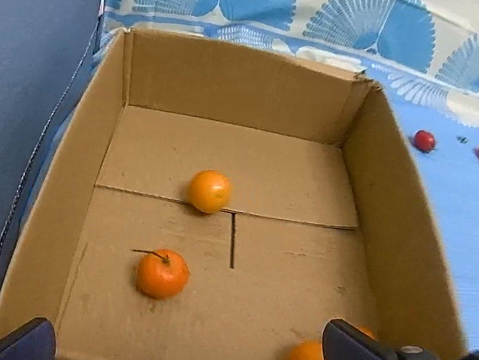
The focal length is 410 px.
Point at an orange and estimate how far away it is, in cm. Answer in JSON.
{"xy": [207, 188], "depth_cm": 37.1}
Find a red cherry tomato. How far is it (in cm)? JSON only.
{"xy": [423, 141], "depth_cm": 53.1}
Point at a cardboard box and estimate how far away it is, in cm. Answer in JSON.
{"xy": [324, 231], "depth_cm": 39.0}
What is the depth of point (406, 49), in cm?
65.2
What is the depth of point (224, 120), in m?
0.465
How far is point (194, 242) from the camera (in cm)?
36.3
